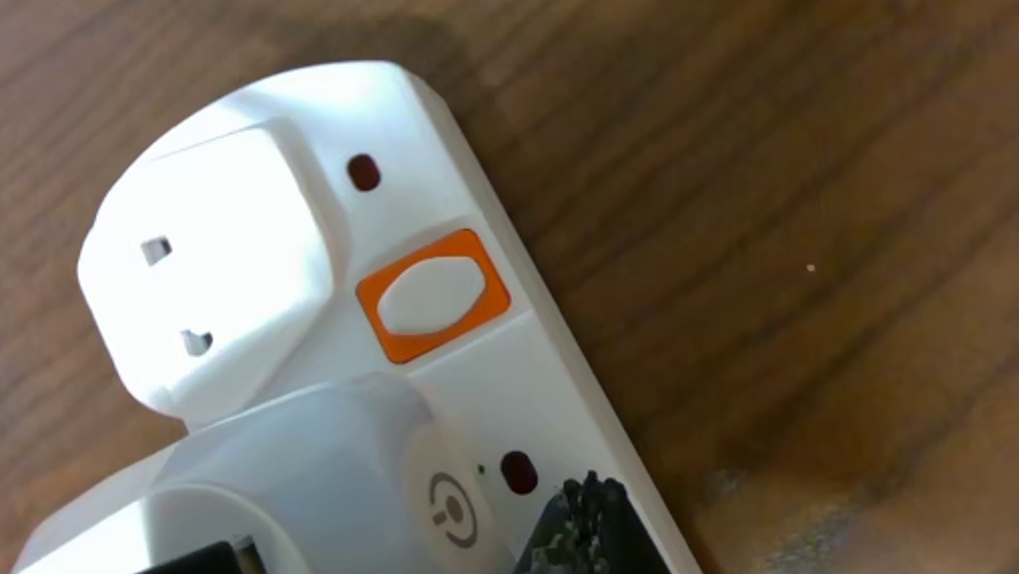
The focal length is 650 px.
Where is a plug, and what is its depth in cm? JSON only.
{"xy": [205, 263], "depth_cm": 10.9}
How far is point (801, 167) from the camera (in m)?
0.11
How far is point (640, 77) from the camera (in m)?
0.12
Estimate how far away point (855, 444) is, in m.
0.11
